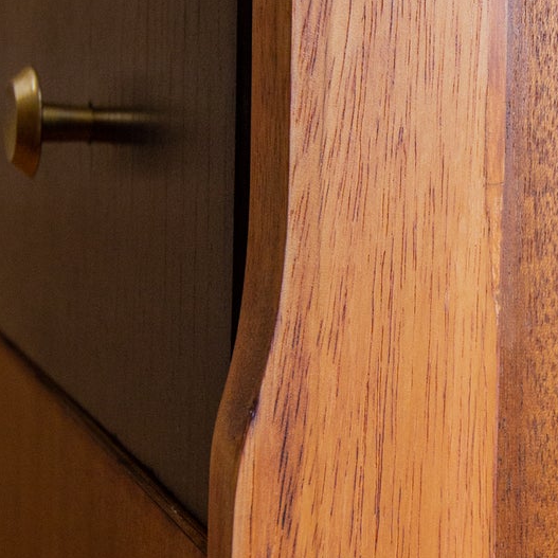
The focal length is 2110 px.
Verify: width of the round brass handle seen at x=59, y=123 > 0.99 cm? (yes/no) Yes
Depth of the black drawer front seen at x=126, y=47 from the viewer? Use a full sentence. The distance from the camera to the black drawer front seen at x=126, y=47 is 50.3 cm.
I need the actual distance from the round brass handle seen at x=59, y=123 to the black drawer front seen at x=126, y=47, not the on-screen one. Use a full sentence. The round brass handle seen at x=59, y=123 and the black drawer front seen at x=126, y=47 sit about 2.4 cm from each other.
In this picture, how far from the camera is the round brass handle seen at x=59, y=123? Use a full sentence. The round brass handle seen at x=59, y=123 is at a depth of 49.9 cm.
